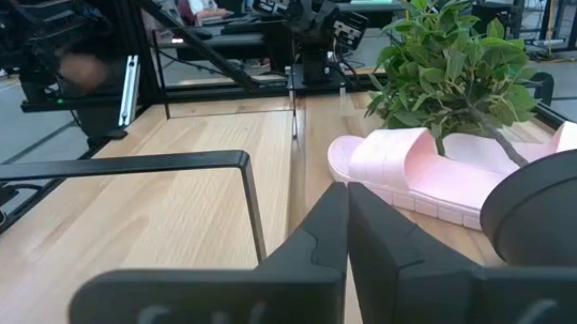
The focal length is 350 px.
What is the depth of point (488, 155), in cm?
42.8
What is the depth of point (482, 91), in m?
0.437
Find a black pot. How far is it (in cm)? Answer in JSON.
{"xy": [571, 215], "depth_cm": 22.1}
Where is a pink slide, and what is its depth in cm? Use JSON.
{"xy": [428, 184], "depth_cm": 37.6}
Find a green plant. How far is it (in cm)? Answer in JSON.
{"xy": [452, 92], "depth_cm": 43.6}
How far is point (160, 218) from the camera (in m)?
0.320
